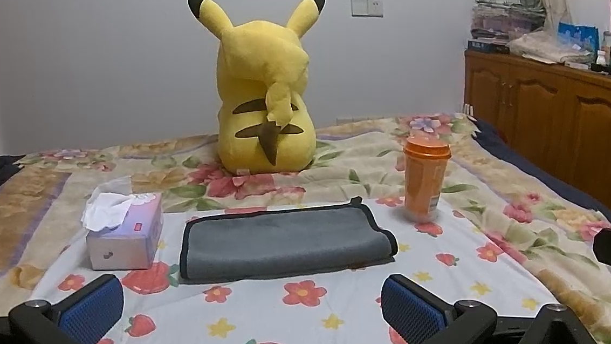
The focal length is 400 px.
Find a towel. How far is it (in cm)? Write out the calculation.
Location: (284, 244)
Endpoints: (179, 255), (385, 229)
Span in pixels = √((385 − 179)² + (255 − 229)²) = 208 px
Actual span ≈ 30.2 cm
Distance = focal length × actual span ÷ span in pixels = 400 × 30.2 ÷ 208 = 58.1 cm
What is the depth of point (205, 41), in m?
1.761
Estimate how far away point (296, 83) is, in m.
0.865
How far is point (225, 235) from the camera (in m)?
0.606
